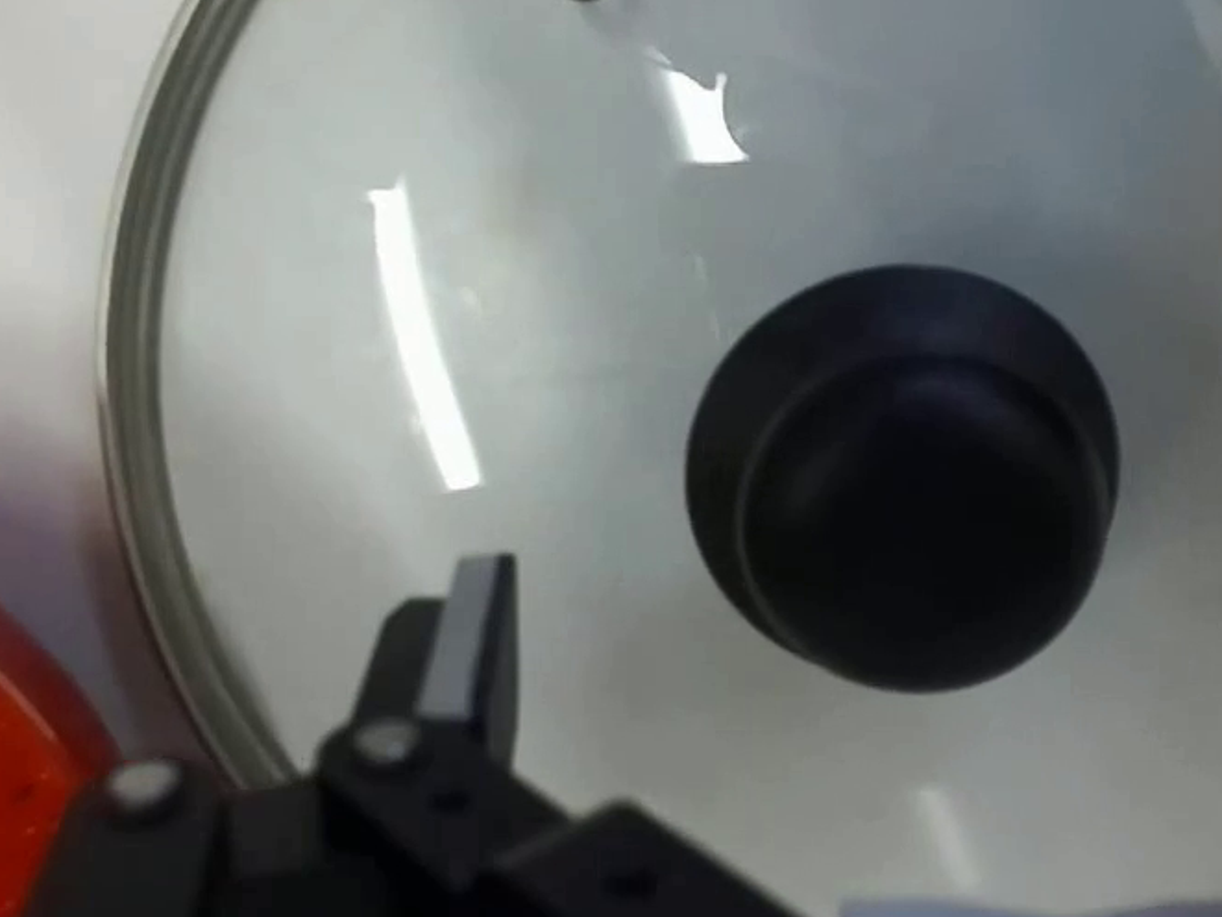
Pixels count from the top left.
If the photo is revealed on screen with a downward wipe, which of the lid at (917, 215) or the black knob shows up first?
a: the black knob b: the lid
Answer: b
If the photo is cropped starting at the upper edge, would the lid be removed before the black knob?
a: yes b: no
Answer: a
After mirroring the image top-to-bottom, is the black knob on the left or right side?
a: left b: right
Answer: b
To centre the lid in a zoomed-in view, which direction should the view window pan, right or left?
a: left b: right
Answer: b
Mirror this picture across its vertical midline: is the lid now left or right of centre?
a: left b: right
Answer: a
